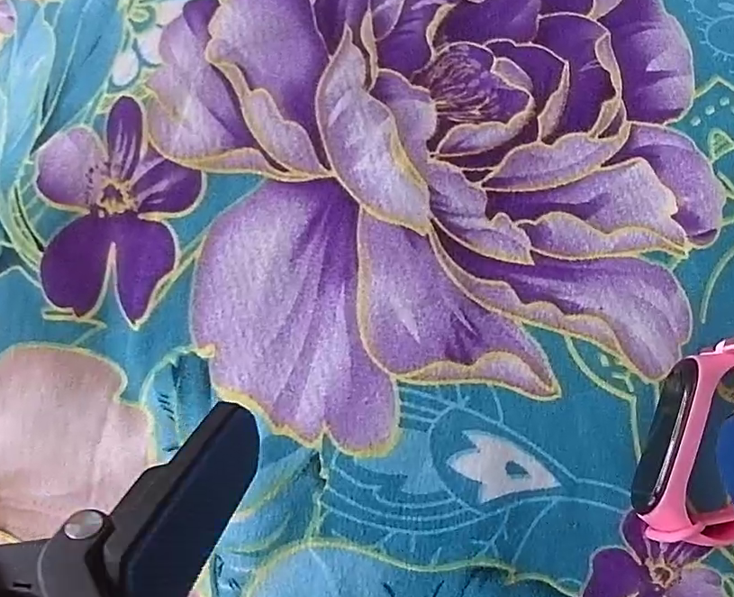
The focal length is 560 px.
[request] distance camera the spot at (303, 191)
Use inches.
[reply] 6.4 in
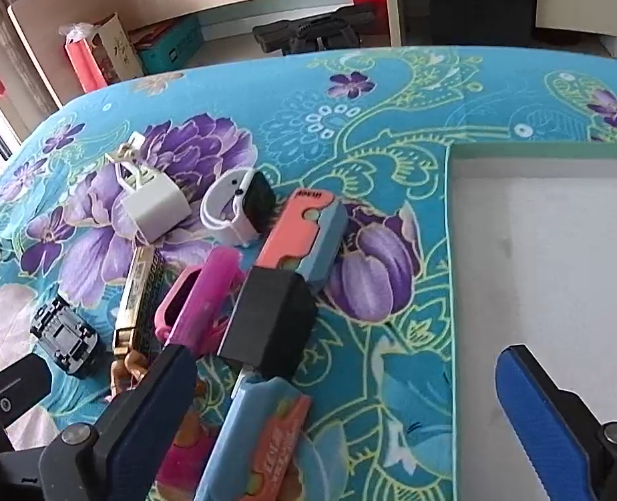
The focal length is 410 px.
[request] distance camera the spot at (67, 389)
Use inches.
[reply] 8.7 in
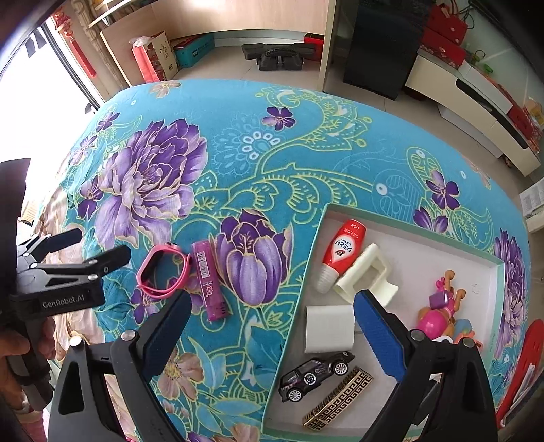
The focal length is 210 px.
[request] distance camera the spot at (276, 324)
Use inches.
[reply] 7.2 in
